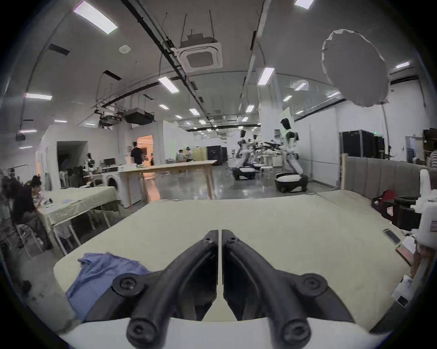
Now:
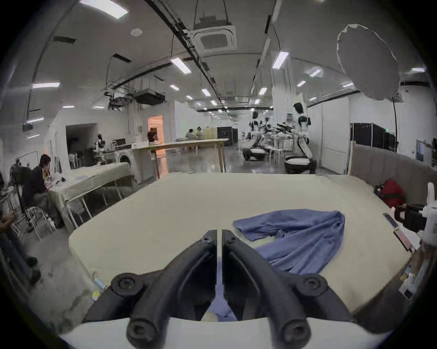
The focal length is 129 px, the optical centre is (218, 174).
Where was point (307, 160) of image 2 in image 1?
[298, 176]
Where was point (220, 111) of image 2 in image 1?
[209, 130]
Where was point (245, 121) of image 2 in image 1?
[233, 139]
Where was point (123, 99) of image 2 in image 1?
[113, 117]
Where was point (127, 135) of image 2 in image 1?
[116, 154]
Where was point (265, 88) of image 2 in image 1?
[252, 106]
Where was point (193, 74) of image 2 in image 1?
[181, 93]
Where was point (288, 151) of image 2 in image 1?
[279, 167]
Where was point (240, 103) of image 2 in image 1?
[228, 122]
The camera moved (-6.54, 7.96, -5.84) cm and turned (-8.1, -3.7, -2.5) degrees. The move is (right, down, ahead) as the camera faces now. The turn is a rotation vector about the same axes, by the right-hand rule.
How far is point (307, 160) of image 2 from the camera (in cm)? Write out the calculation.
Same point in image 1: (298, 176)
Lens distortion: too large to triangulate
Depth by eye ≈ 221.5 cm
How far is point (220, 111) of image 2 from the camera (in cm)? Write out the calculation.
Same point in image 1: (209, 130)
Lens distortion: too large to triangulate
Depth by eye ≈ 767.8 cm
